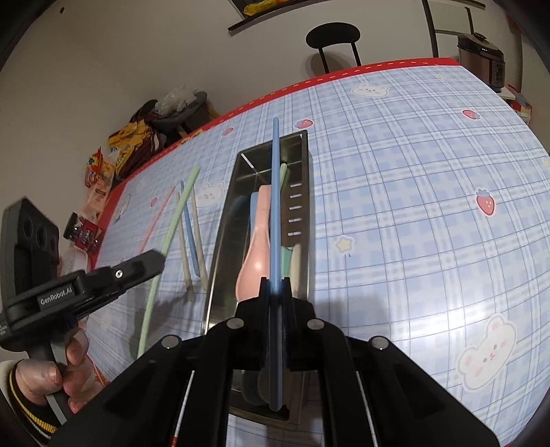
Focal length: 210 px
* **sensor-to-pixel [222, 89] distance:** 101.0 cm
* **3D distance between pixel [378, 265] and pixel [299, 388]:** 11.8 cm
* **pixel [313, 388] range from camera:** 13.7 cm
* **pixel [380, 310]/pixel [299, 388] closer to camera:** pixel [299, 388]
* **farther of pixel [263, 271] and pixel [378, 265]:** pixel [263, 271]
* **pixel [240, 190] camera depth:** 24.7 cm
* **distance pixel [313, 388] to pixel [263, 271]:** 11.6 cm
